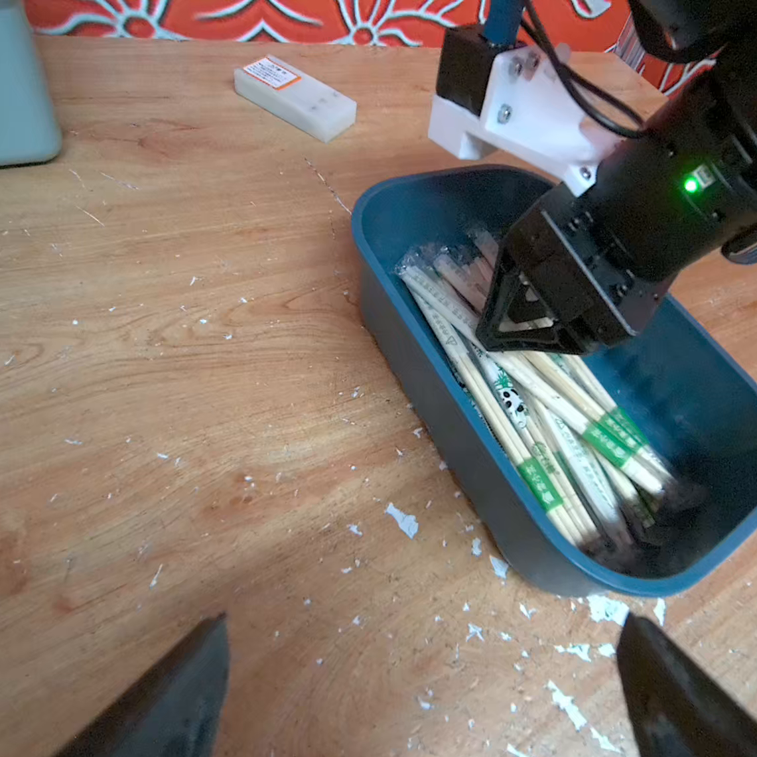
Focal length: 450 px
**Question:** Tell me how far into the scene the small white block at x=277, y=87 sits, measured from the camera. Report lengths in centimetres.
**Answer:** The depth is 38.4cm.

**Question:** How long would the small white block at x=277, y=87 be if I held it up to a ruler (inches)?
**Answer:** Best guess, 4.0in.

